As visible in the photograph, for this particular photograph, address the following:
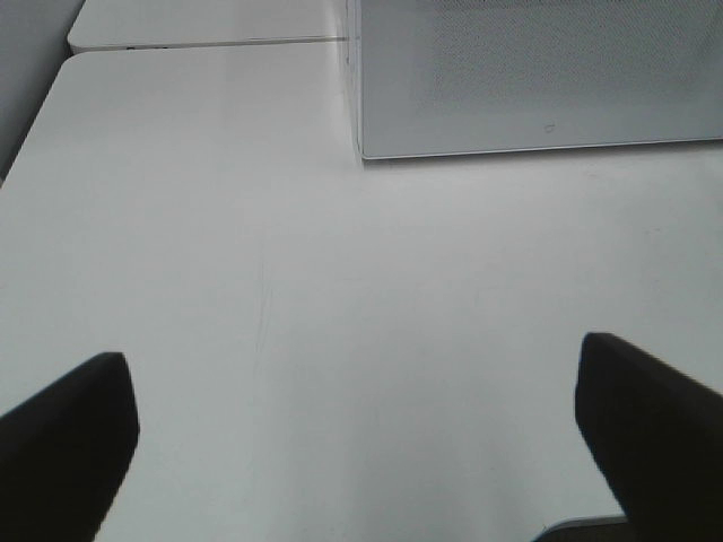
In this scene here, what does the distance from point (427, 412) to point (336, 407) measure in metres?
0.06

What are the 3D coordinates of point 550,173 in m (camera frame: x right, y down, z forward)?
(0.175, -0.067, 0.514)

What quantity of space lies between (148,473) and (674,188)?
0.47 metres

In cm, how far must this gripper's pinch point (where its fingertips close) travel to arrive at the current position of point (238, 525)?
26.0

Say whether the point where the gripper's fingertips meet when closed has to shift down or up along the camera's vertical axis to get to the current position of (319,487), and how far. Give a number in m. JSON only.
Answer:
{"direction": "down", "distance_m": 0.116}

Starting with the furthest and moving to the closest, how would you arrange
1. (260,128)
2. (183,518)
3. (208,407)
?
(260,128), (208,407), (183,518)

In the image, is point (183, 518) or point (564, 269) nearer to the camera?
point (183, 518)

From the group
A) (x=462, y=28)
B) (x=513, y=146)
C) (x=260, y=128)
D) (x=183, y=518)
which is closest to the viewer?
(x=183, y=518)

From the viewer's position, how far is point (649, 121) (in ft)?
1.64

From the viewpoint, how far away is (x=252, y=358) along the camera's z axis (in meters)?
0.41

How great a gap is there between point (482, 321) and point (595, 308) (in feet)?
0.28

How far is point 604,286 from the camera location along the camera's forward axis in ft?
1.41

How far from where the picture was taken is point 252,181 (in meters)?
0.53

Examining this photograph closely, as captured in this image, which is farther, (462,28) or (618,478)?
(462,28)

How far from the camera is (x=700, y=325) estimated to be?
0.40 meters

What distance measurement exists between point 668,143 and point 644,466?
20.15 inches

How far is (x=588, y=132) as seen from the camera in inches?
19.94

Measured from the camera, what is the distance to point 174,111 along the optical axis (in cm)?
60.8

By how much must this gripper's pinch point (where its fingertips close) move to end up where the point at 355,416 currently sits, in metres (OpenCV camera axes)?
(-0.003, 0.082, 0.253)

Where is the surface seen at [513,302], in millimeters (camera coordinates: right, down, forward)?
(117, 42, 426)

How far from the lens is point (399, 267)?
453 millimetres

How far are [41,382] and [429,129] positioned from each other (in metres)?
0.36

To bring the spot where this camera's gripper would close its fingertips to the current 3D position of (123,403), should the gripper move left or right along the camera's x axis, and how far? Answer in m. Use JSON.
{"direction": "left", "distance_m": 0.048}

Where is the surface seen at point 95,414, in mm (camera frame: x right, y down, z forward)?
(-49, 31, 104)

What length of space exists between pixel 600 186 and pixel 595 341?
1.396 feet

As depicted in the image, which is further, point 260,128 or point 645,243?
point 260,128

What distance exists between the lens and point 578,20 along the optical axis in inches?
16.73
